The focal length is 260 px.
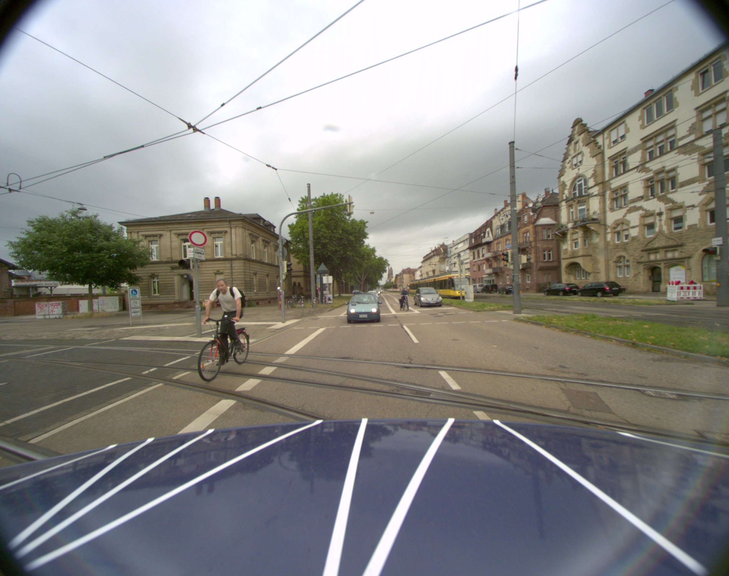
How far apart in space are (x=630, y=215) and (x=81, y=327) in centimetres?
4741

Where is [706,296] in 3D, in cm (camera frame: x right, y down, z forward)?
(2622, 41, 1972)

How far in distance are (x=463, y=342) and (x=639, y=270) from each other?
30182 mm

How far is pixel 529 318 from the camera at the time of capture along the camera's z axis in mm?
11858

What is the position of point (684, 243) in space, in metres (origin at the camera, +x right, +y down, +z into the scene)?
(26.99, -3.99, 21.72)

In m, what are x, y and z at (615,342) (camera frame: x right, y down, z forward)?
(6.31, 1.30, 6.47)

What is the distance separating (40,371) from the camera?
6.29 meters

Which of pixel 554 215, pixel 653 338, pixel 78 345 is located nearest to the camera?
pixel 653 338

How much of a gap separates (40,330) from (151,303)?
12868mm

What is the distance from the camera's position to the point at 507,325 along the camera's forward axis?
1041 centimetres

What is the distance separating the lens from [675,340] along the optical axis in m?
6.24

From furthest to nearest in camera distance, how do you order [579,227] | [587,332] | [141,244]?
1. [579,227]
2. [141,244]
3. [587,332]

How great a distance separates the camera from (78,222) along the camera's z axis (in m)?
20.4

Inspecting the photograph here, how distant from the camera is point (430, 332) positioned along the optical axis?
376 inches

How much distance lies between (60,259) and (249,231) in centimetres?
1446

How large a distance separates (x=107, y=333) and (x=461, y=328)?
17684 mm

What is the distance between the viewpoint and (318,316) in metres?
17.8

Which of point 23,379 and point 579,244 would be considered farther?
point 579,244

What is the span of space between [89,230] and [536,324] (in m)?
32.3

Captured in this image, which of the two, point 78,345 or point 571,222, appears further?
point 571,222

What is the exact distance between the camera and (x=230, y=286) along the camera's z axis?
27471mm

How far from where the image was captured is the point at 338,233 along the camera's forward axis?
120ft
